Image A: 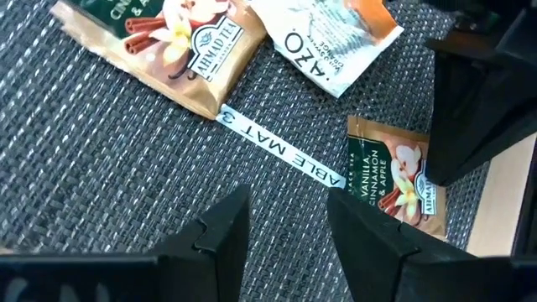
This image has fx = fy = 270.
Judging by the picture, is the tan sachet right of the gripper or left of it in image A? right
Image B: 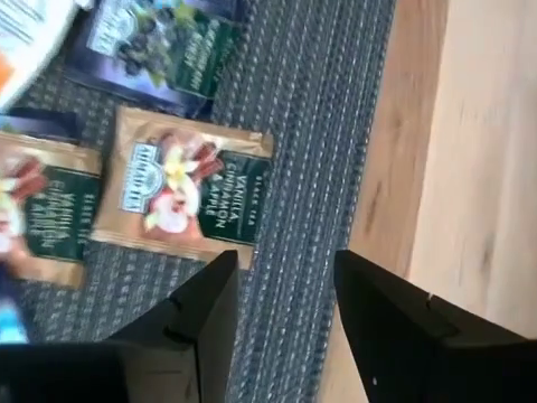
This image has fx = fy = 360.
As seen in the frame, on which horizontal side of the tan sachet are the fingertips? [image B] right
